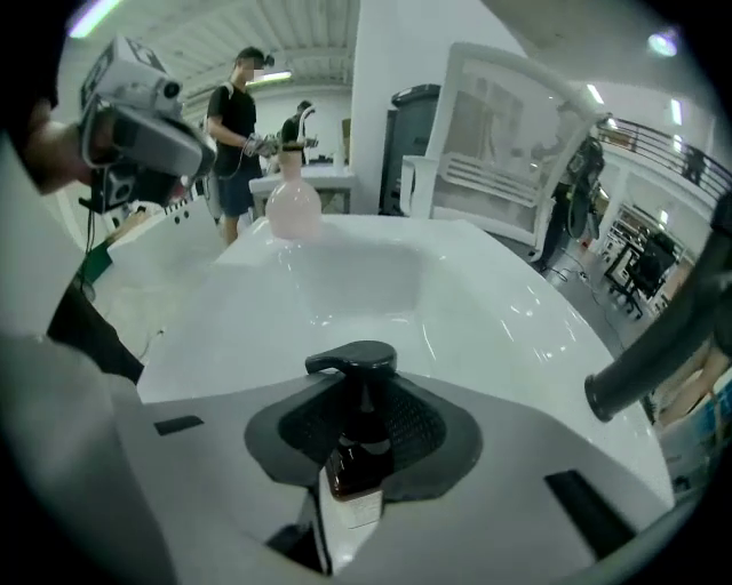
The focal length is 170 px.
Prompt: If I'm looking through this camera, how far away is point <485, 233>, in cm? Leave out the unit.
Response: 28.4

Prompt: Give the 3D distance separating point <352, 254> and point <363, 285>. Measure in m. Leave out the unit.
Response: 0.052

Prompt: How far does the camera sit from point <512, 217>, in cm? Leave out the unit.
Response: 44.2

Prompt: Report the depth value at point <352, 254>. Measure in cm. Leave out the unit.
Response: 25.1

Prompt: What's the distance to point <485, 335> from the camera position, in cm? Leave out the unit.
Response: 15.9

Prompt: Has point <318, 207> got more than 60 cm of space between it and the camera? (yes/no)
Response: no

